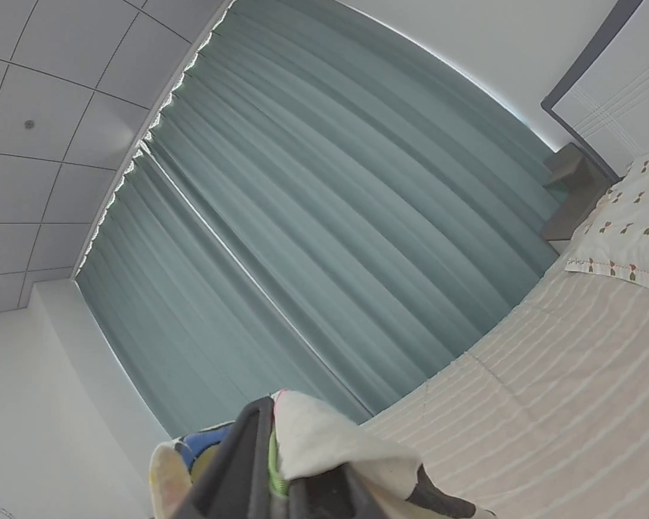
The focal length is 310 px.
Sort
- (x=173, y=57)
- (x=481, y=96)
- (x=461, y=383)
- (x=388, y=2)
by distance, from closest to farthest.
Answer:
1. (x=461, y=383)
2. (x=388, y=2)
3. (x=481, y=96)
4. (x=173, y=57)

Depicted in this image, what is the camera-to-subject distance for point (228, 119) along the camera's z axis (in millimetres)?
1839

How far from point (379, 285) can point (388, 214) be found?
0.376m

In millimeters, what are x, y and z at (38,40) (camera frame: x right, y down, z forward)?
(-1507, -1205, 968)

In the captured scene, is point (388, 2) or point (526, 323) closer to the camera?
point (526, 323)

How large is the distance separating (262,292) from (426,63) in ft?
5.242

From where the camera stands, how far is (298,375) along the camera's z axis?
1831 mm

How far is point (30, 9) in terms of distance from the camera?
0.812 metres

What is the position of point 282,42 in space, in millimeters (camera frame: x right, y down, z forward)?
(-219, -1369, 1671)

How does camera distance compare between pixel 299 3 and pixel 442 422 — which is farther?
pixel 299 3

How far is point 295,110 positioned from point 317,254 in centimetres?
85.2

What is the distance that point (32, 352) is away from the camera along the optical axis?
6.628 feet

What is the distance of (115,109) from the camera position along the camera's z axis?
172.1 cm

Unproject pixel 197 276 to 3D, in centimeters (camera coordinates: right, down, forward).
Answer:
(-87.5, 12.7, 201.0)

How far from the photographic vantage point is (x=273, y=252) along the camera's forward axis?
181.8 cm

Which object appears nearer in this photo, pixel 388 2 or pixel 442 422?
pixel 442 422

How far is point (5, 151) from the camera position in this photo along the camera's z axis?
4.014ft

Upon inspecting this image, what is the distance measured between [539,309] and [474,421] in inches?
18.26

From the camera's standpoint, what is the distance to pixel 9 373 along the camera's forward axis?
5.675ft

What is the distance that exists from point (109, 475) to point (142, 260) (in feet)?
6.206

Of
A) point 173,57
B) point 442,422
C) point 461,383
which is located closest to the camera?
point 442,422

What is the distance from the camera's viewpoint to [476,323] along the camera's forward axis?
1.508m

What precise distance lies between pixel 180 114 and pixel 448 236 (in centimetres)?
196.9
